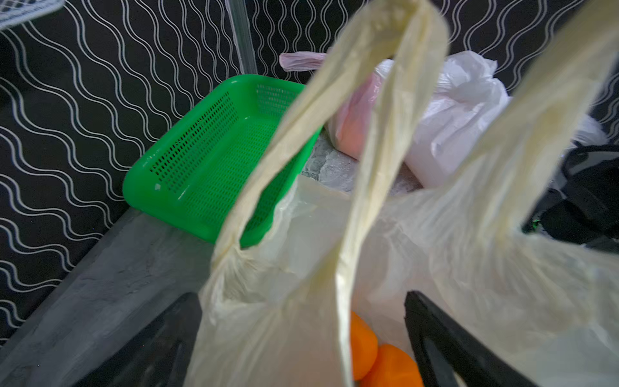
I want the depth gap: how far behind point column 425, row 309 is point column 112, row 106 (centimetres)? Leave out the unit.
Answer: 31.0
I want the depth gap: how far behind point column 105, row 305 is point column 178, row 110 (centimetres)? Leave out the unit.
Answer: 19.2
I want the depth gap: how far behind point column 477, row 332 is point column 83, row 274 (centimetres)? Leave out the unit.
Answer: 17.4
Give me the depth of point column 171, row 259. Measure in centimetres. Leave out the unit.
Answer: 37.0
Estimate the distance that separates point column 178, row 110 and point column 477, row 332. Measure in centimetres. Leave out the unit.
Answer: 63.0
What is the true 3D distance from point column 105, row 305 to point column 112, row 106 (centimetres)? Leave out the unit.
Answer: 31.4
